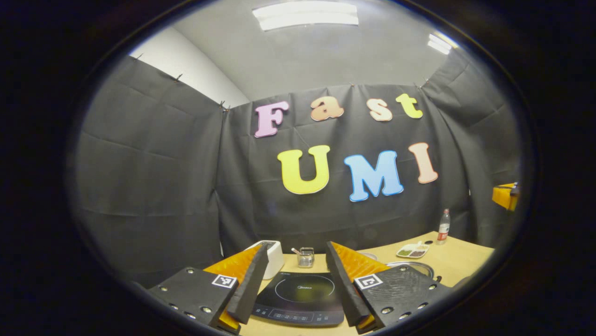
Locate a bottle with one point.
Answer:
(444,227)

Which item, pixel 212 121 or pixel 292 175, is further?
pixel 212 121

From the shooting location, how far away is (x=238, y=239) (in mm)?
927

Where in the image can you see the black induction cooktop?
(300, 296)

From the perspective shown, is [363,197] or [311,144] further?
[311,144]

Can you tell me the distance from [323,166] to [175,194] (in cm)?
98.6

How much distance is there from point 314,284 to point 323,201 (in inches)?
23.19

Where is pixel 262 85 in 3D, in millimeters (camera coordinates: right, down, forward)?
(-667, -1748, 2370)

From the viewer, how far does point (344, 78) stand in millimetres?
2118

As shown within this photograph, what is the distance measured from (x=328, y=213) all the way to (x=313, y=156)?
44.1cm

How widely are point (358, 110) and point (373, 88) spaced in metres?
0.381

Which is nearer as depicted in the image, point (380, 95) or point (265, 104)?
point (380, 95)

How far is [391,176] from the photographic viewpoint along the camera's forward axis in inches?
34.18

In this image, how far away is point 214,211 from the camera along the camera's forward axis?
0.948m

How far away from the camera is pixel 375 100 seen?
103.1 centimetres

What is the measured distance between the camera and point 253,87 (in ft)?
7.871

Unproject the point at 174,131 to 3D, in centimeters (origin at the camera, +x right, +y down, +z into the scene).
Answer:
(-86.4, -29.4, 75.9)

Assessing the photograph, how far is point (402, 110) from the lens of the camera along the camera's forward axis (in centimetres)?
95.8

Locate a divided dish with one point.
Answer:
[412,250]

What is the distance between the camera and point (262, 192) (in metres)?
1.005
